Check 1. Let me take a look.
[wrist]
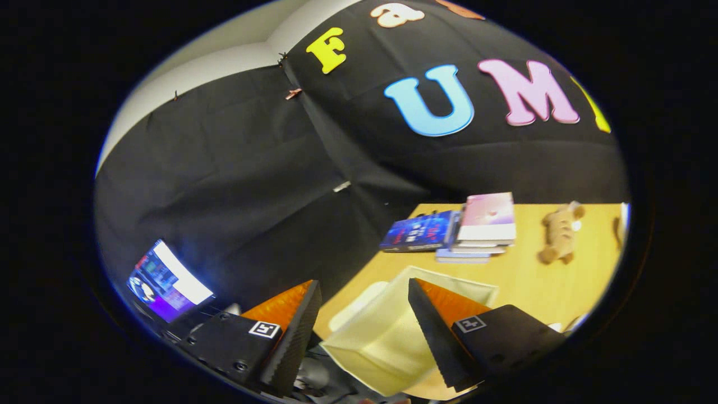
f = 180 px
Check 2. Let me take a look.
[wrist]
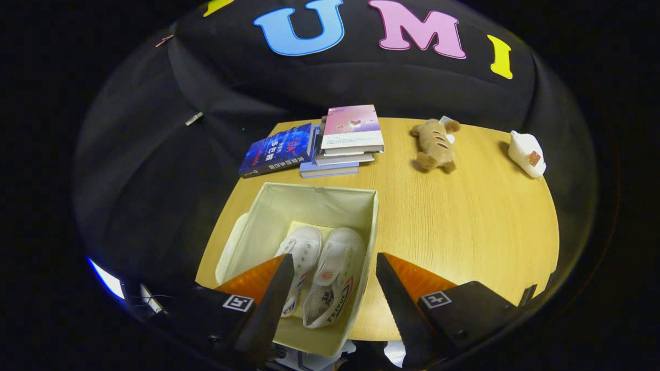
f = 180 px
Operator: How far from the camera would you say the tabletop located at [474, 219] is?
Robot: 32.1 centimeters.
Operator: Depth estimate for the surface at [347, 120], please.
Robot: 50.8 centimeters.
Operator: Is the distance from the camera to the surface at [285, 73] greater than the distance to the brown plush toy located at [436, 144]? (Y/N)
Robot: Y.
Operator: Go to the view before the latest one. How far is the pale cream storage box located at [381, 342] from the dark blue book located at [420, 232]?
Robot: 42.1 centimeters.
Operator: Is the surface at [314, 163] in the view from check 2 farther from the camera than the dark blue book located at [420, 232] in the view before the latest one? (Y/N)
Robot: N.
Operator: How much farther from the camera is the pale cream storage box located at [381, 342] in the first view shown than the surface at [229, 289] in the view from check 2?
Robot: 24.7 centimeters.
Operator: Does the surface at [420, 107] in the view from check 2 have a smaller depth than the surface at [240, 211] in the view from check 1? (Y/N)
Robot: Y.
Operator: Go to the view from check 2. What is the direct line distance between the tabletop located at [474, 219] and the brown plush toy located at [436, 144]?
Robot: 24.5 centimeters.
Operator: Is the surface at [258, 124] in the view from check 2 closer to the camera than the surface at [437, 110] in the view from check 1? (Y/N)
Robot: N.
